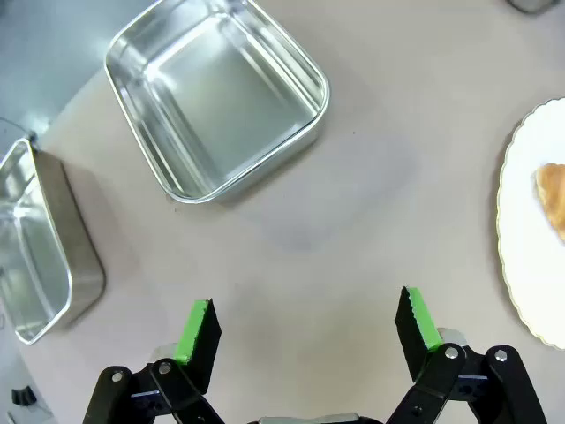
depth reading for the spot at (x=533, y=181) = 0.198 m.
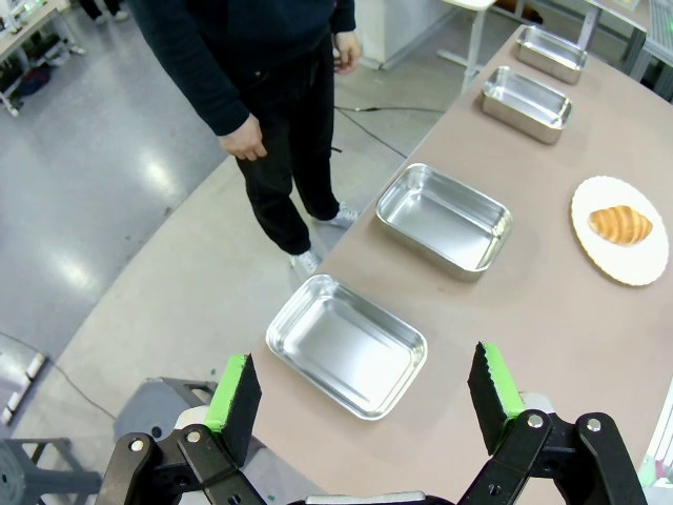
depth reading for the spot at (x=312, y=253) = 1.585 m.
